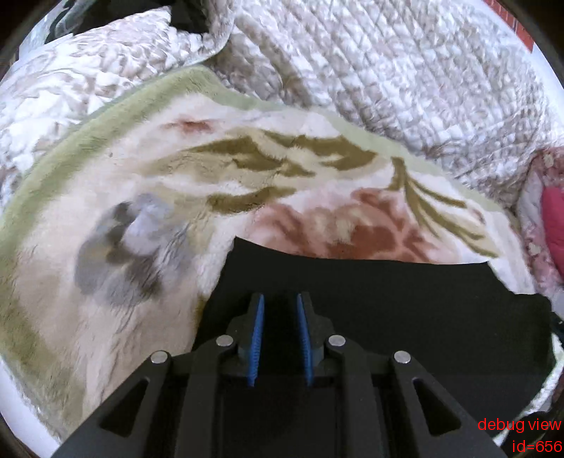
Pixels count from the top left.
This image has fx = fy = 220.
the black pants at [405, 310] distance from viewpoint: 0.125 m
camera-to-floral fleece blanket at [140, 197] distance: 0.120 m
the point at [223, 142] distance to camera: 0.152 m
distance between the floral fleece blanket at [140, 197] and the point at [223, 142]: 0.075 m
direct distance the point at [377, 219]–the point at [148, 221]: 0.173 m
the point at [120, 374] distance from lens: 0.065 m
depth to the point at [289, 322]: 0.115 m
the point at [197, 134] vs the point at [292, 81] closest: the point at [197, 134]
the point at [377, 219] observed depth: 0.173 m
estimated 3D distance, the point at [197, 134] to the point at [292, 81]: 0.203 m
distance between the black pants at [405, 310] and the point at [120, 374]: 0.170 m
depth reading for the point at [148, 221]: 0.110 m
